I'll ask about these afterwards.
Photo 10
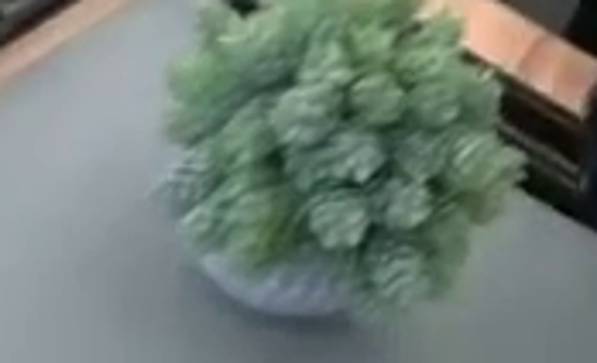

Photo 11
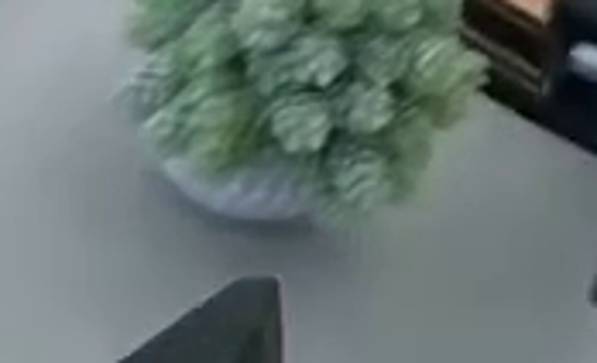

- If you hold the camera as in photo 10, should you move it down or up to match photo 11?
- down
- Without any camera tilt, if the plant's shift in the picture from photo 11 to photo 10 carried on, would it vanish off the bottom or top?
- bottom
